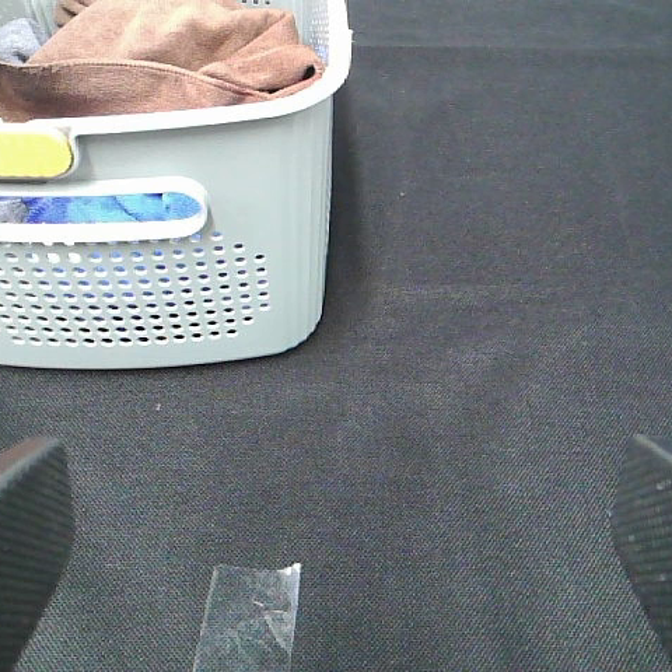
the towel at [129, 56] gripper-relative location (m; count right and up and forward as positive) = [-0.142, +0.063, +0.407]
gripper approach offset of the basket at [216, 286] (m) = 0.251
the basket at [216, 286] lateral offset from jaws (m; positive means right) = -0.066
